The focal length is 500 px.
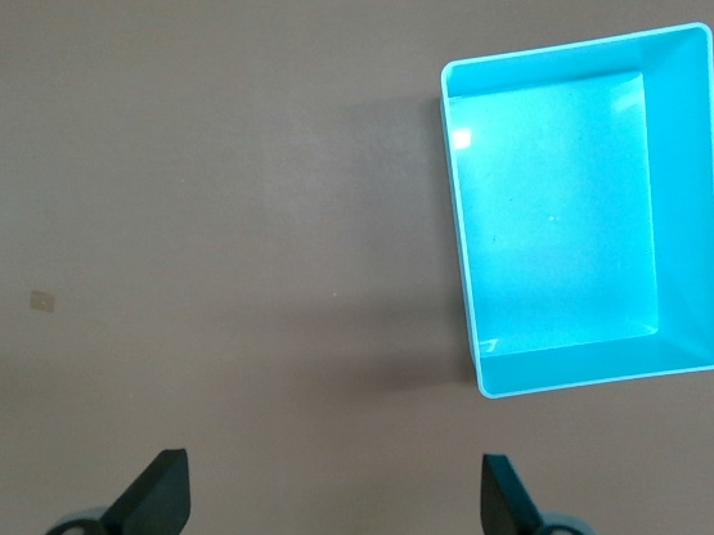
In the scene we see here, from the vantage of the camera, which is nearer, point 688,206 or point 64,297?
point 688,206

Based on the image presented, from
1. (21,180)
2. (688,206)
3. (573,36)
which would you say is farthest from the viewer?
(21,180)

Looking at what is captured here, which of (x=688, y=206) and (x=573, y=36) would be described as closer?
(x=688, y=206)

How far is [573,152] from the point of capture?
549mm

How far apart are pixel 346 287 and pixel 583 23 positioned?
38.7 centimetres

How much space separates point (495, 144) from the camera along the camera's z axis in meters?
0.553

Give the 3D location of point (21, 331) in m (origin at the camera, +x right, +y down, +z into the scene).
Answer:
(-0.408, 0.078, 0.610)

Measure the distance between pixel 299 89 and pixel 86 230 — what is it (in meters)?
0.298

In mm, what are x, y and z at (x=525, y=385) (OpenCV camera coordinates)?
(172, 120, 497)

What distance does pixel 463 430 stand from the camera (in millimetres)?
591

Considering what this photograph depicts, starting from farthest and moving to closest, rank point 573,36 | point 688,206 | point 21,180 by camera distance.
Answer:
point 21,180, point 573,36, point 688,206

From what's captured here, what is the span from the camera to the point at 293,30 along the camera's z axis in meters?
0.553

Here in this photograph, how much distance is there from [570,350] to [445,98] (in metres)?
0.318

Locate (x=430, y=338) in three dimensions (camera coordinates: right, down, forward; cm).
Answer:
(8.6, 8.4, 58.1)

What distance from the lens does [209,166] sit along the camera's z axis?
0.575 metres

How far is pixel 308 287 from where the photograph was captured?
58.3 centimetres

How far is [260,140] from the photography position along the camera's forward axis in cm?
56.8

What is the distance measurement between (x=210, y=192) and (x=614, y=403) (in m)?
0.536

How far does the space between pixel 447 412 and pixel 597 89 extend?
40.4cm

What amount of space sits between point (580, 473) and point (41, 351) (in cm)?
67.6

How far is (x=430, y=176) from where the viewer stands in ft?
1.842

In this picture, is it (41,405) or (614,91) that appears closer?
(614,91)

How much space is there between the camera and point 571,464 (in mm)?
588
